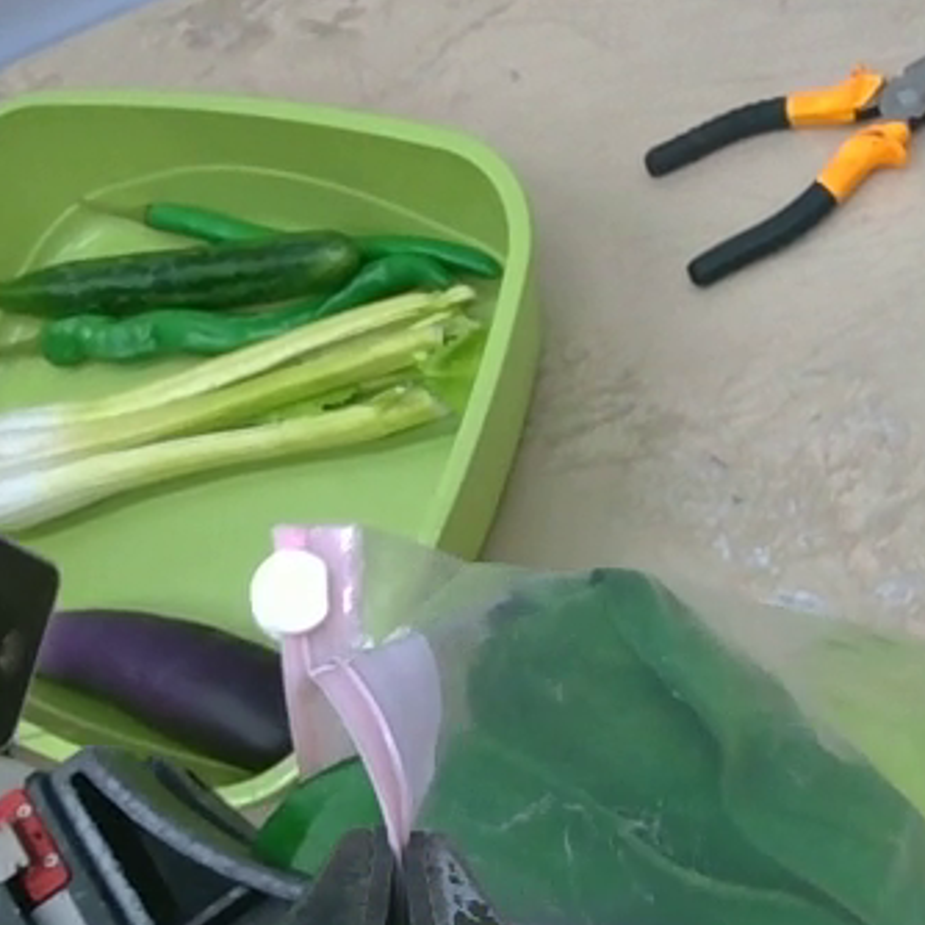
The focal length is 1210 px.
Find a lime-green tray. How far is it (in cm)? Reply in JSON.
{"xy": [73, 156], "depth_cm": 60.6}
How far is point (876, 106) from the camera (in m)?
0.465
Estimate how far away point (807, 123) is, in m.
0.478
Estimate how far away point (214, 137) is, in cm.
54.7
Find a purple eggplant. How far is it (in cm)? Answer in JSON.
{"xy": [186, 677], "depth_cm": 47.6}
